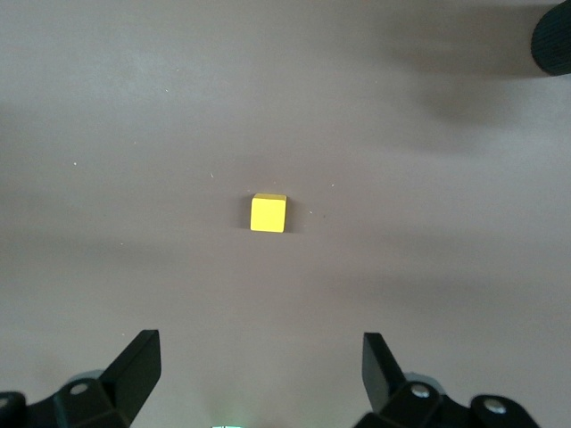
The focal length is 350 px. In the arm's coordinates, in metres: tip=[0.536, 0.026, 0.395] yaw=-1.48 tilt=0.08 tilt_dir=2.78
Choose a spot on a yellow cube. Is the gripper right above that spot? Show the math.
Yellow cube: pixel (269, 214)
Going straight down, the gripper lands at: (286, 211)
Error right in the picture ≈ -0.025 m
Error up in the picture ≈ -0.005 m
Picture right, in the arm's axes = (cos(yaw), sin(yaw)) = (cos(-1.48), sin(-1.48)) = (0.091, -0.996)
Picture up, in the arm's axes = (-sin(yaw), cos(yaw)) = (0.996, 0.091)
Move = error right × picture right + error up × picture up = -0.025 × (0.091, -0.996) + (-0.005) × (0.996, 0.091) = (-0.007, 0.024) m
New position = tip + move = (0.536, 0.026) + (-0.007, 0.024) = (0.529, 0.050) m
Distance to move = √((-0.007)² + 0.024²) = 0.025 m
Lined up (within 0.02 m)? 0.025 ≥ 0.02, so no
